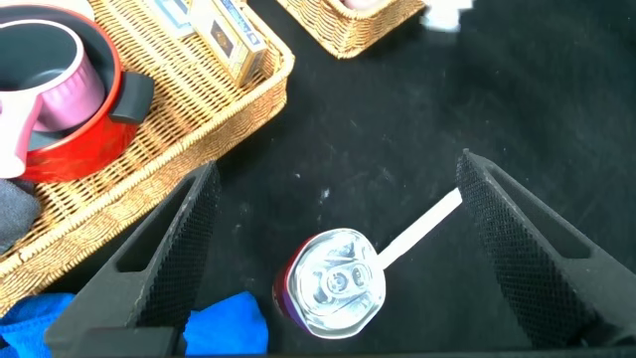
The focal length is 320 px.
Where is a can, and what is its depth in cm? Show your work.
Location: (330, 284)
Endpoints: (300, 327), (369, 241)
Apparent span = √((369 - 300)² + (327 - 241)²) = 110 px
Real span ≈ 5.7 cm
Distance from the camera = focal length · real span / apparent span = 320 · 5.7 / 110 = 16.6 cm
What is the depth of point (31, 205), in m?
0.263
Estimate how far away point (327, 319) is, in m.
0.160
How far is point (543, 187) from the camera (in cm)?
38.8
